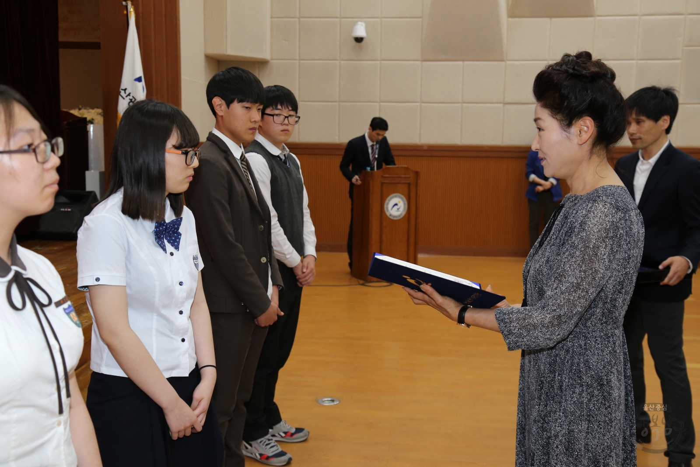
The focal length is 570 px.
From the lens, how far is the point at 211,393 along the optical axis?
1.52 meters

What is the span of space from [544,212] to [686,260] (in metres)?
4.60

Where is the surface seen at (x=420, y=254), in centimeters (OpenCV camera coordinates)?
(90, 26, 733)

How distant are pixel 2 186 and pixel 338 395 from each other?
245 cm

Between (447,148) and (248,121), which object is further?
(447,148)

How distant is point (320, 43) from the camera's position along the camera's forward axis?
7.14 metres

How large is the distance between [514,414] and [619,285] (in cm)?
177

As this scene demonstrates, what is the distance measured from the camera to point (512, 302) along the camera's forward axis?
498 centimetres

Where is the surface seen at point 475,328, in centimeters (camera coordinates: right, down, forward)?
(93, 71, 427)

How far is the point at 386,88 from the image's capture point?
716 centimetres

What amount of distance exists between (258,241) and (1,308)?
1218mm

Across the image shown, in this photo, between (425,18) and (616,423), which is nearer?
(616,423)

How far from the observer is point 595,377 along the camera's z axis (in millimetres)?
1373

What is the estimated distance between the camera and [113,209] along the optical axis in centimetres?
137

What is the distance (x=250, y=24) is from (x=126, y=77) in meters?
2.13

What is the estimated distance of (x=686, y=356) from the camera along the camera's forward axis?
374cm

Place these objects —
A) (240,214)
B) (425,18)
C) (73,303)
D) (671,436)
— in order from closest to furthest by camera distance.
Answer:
(240,214)
(671,436)
(73,303)
(425,18)

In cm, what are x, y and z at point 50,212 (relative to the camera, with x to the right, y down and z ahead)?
(-284, -20, 544)

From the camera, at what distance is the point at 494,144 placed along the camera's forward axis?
23.4 feet

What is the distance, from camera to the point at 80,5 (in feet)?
28.3

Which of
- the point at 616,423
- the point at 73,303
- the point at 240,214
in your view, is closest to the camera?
the point at 616,423

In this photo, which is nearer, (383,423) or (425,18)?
(383,423)

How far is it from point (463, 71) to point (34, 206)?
6672 millimetres
